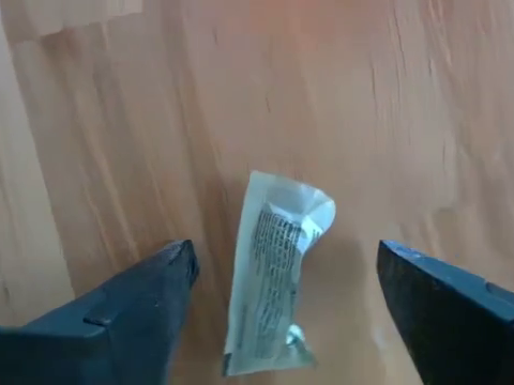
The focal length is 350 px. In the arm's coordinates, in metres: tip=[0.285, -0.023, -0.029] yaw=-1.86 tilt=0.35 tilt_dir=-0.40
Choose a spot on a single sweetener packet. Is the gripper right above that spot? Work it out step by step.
Single sweetener packet: at (273, 272)
Spot straight below the gripper: (289, 253)
Gap right in the picture ≈ -0.007 m
Gap up in the picture ≈ -0.001 m
Picture right, in the arm's axes = (cos(yaw), sin(yaw)) = (cos(-1.86), sin(-1.86)) = (-0.285, -0.958)
Picture up, in the arm's axes = (-sin(yaw), cos(yaw)) = (0.958, -0.285)
Move = gap right × picture right + gap up × picture up = -0.007 × (-0.285, -0.958) + (-0.001) × (0.958, -0.285) = (0.001, 0.007) m
New position = tip + move = (0.285, -0.023) + (0.001, 0.007) = (0.286, -0.016) m
Length of the move = √(0.001² + 0.007²) = 0.007 m
Lined up (within 0.02 m)? 0.007 < 0.02, so yes
